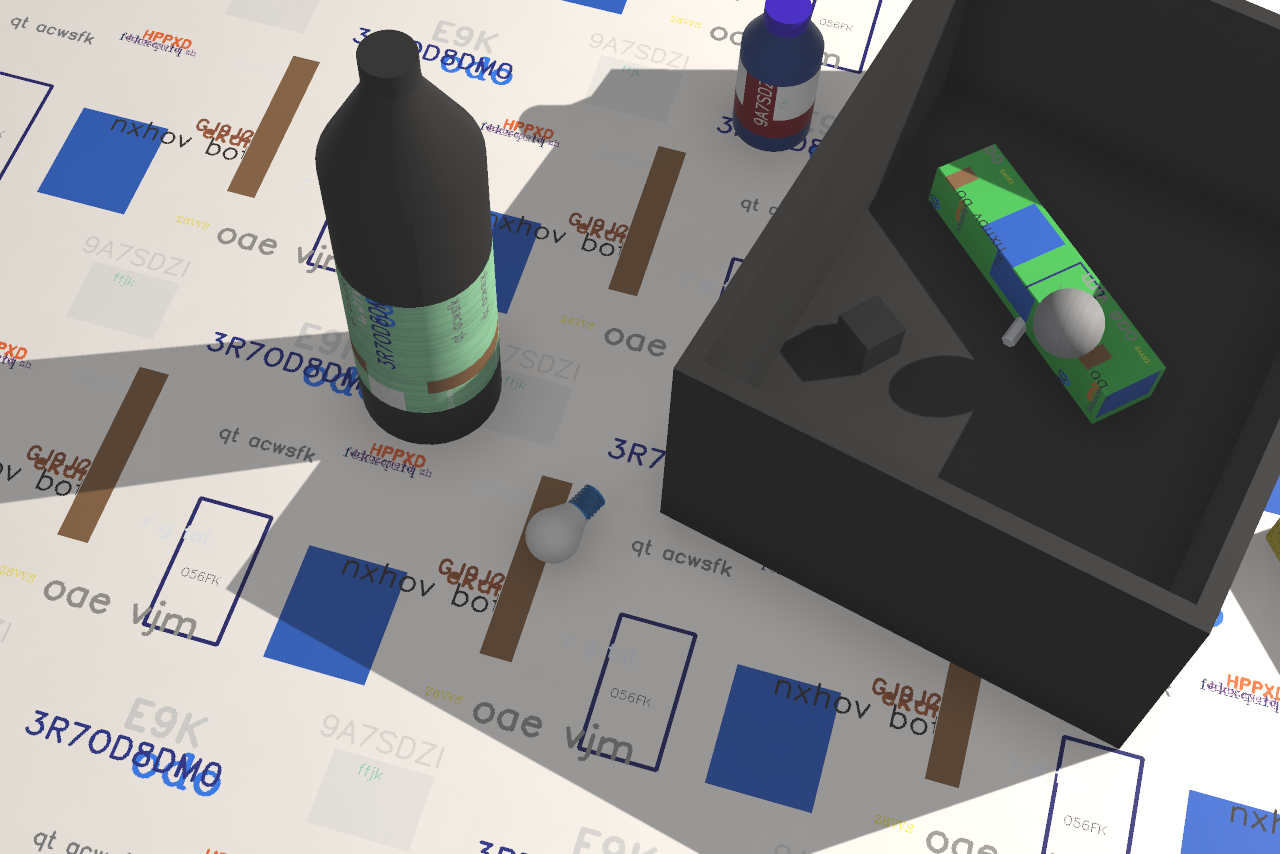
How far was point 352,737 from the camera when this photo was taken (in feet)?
3.375

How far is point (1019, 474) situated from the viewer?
1.121 metres

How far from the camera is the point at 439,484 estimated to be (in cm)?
110.8

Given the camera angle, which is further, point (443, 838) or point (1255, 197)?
point (1255, 197)

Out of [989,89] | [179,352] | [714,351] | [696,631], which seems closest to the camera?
[714,351]

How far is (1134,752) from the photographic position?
1039 millimetres

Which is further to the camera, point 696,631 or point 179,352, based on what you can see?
point 179,352

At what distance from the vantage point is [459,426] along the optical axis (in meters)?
1.111

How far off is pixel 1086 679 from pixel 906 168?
15.71 inches

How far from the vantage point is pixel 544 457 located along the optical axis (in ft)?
3.673

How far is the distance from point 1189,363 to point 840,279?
0.750ft

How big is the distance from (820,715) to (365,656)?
0.264 meters

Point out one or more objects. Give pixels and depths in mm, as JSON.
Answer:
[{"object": "bottle", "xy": [412, 246], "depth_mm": 936}]

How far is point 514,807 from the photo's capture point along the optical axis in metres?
1.012

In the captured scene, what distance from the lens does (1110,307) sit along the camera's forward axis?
3.738 feet

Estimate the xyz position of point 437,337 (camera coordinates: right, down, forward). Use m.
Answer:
(-0.113, -0.050, 1.016)

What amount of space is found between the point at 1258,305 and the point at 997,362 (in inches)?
7.16

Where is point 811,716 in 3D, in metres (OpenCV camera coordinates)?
(0.098, 0.166, 1.043)
